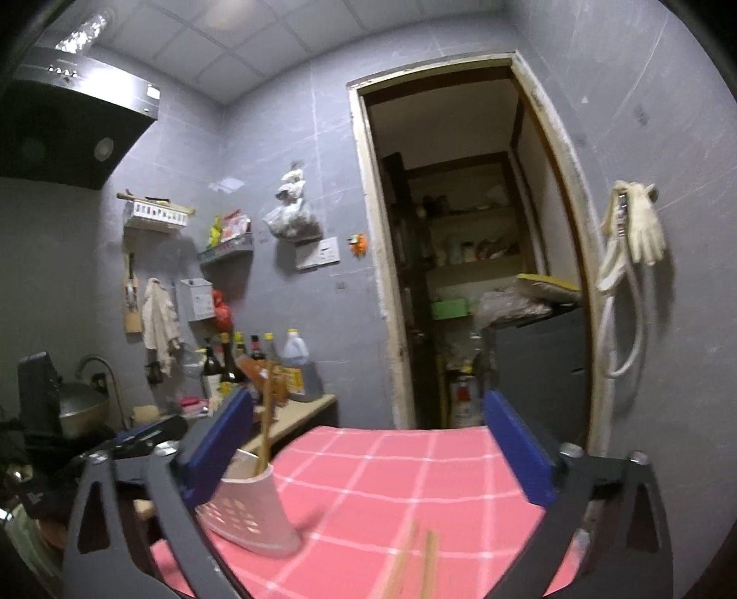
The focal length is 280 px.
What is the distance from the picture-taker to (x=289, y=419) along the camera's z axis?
2.490ft

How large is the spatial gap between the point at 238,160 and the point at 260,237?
1.524ft

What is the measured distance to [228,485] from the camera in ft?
0.779

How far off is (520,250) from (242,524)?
2.220m

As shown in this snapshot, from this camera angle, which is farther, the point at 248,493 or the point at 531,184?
the point at 531,184

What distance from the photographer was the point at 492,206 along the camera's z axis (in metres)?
1.918

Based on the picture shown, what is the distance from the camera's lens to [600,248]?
0.657 m

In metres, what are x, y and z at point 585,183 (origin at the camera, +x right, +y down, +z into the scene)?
(0.725, -0.410, 0.655)

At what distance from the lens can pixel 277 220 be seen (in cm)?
94.7

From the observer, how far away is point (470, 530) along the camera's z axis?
0.249 m

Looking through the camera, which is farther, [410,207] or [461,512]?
[410,207]

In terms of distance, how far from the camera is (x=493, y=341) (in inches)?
46.71

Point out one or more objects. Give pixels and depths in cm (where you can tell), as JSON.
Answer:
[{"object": "loose chopsticks", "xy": [430, 566]}, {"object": "holder", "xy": [248, 512], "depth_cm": 24.0}]

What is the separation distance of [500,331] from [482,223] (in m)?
1.207

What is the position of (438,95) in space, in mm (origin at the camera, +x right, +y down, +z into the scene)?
(455, -1329, 1365)

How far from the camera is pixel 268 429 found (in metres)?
0.287

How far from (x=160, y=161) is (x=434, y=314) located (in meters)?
1.918

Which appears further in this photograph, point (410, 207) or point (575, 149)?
point (410, 207)
